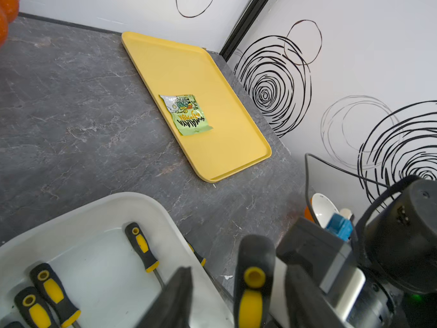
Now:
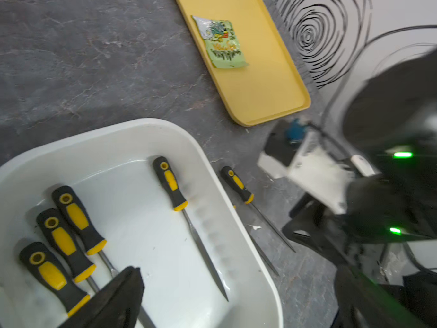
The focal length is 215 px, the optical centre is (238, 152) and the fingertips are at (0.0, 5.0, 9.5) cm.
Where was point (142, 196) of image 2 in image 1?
[116, 261]
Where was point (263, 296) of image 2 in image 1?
out of view
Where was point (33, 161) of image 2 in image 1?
[14, 248]
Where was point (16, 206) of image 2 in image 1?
out of view
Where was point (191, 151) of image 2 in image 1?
[159, 215]
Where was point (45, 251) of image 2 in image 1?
out of view
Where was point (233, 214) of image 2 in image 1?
[200, 270]
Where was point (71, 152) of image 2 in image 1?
[49, 233]
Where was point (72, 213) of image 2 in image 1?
[49, 288]
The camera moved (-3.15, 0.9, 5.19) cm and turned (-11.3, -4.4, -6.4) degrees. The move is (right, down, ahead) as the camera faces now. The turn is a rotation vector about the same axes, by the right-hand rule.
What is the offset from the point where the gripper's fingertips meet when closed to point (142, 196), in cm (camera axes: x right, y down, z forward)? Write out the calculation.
Same point in image 1: (116, 261)
Lens distortion: small
With the camera's turn undone = (116, 261) rotated by (11.3, 4.4, 6.4) degrees = (136, 197)
Shift in x = 136 - 142 = -6 px, too small to triangulate
Depth: about 23.2 cm
Right of the camera: about -10.3 cm
Down from the camera: about 4.4 cm
Offset = (right, down, depth) - fingertips = (-10.3, 4.4, 23.2) - (0.0, 5.0, 9.5) = (-10.3, -0.6, 13.7) cm
Between the fingers? no
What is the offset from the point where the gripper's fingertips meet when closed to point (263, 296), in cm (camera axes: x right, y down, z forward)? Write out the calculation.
Same point in image 1: out of view, so can't triangulate
Depth: about 22.7 cm
Right of the camera: about 2.6 cm
Down from the camera: about 14.2 cm
Offset = (right, down, depth) - fingertips = (2.6, 14.2, 22.7) - (0.0, 5.0, 9.5) = (2.6, 9.2, 13.2) cm
Between the fingers? no
